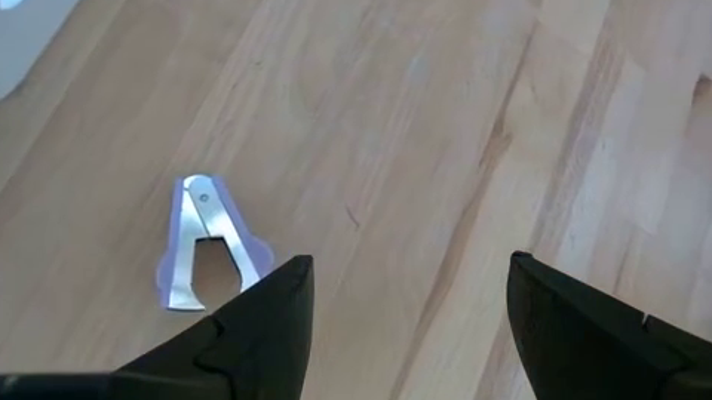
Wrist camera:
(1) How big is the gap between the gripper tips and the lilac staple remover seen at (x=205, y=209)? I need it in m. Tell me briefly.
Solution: I estimate 0.111 meters.
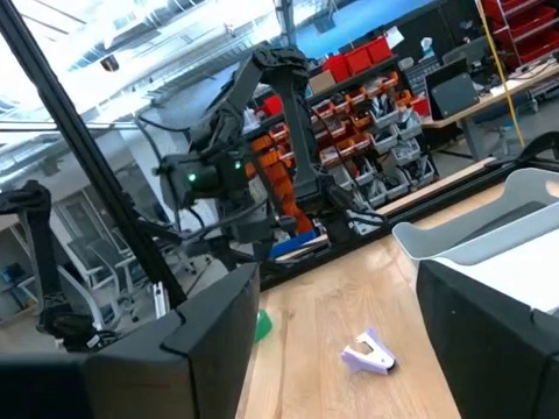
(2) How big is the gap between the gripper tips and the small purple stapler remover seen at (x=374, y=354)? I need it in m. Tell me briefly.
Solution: I estimate 0.318 meters.
